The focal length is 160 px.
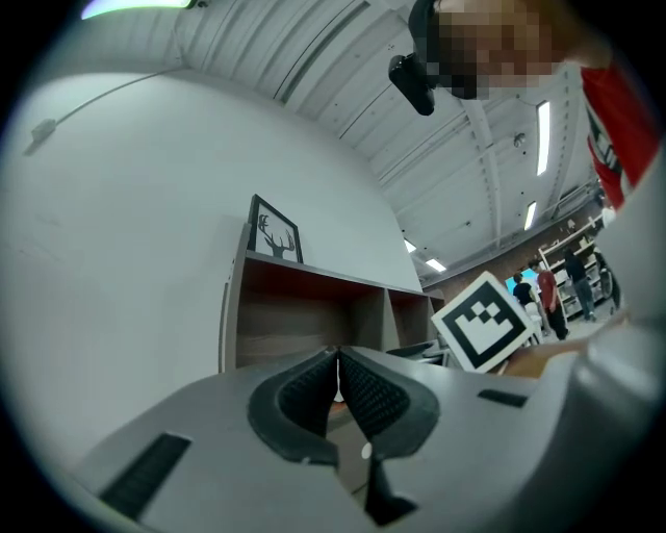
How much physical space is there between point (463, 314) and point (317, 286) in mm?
239

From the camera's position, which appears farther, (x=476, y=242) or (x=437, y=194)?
(x=476, y=242)

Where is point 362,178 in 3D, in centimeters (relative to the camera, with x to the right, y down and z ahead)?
(22.4, -67.9, 111.6)

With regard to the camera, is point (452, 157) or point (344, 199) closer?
point (344, 199)

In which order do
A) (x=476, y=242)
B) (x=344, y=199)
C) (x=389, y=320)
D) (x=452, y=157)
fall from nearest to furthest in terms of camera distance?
(x=389, y=320) → (x=344, y=199) → (x=452, y=157) → (x=476, y=242)

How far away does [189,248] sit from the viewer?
0.252m

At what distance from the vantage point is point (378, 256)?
27.97 inches

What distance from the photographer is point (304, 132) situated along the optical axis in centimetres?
88.0

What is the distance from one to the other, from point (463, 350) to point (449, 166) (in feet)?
8.202

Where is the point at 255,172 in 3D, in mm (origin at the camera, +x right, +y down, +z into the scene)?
(-262, -315, 450)

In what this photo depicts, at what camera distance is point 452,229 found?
2767 millimetres

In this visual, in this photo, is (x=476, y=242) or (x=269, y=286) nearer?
(x=269, y=286)

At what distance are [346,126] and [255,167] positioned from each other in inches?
53.26

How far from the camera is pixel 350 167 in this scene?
42.13 inches

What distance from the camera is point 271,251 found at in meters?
0.301

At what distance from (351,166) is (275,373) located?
1.338 m

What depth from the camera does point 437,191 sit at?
197.3 cm

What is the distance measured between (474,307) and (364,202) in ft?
2.953

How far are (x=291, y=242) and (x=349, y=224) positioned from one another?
1.151 feet

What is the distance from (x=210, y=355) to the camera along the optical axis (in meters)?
0.205

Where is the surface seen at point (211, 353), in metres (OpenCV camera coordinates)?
(-0.208, 0.150, 0.208)

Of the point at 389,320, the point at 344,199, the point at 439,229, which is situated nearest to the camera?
the point at 389,320

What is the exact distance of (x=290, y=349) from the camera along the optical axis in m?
0.290
